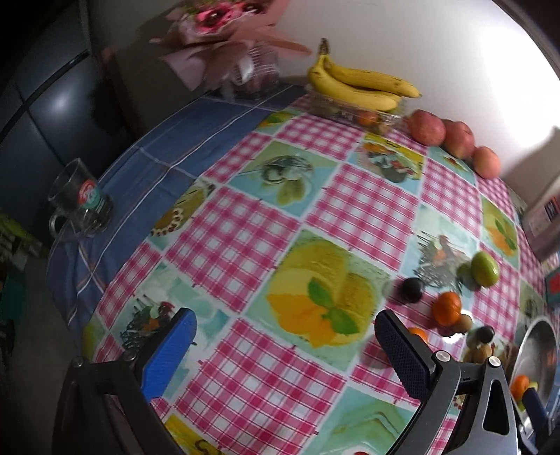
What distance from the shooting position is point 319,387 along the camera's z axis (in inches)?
6.39

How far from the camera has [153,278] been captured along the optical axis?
0.711ft

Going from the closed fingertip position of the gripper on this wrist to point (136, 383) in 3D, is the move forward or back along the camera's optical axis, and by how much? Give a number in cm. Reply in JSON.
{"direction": "back", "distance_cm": 8.2}

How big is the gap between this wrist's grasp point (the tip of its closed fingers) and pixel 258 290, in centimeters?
8.3

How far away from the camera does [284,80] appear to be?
0.434 metres

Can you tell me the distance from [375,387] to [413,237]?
0.178 metres

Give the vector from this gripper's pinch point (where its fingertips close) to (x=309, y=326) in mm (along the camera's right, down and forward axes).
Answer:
(25, 41, 61)

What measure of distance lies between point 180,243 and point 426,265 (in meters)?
0.294

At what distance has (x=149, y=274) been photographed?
0.219m

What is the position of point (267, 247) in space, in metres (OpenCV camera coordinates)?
(-0.018, 0.001, 0.231)

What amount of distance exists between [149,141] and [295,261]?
15.91 inches

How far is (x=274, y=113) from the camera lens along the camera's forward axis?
0.358 m

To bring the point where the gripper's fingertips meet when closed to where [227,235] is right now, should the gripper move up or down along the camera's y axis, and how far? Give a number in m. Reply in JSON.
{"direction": "up", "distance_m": 0.047}

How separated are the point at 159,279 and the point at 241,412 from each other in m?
0.168

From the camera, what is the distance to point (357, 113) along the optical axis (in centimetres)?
31.0

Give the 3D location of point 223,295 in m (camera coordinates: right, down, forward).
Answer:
(-0.061, 0.050, 0.208)

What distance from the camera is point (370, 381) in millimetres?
162

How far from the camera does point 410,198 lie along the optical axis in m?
0.254

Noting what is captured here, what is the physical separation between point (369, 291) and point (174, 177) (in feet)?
1.024

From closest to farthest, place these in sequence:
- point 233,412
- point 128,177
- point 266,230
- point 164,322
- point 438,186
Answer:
point 233,412 < point 164,322 < point 266,230 < point 438,186 < point 128,177

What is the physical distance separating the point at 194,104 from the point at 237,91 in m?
0.118

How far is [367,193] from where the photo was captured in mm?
260

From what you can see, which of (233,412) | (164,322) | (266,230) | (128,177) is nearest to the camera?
(233,412)

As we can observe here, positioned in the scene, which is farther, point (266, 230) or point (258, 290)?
point (266, 230)

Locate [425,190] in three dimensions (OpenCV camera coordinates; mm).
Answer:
(209, -83, 259)

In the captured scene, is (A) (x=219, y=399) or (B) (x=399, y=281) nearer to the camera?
(A) (x=219, y=399)

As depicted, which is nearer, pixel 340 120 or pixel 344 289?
pixel 344 289
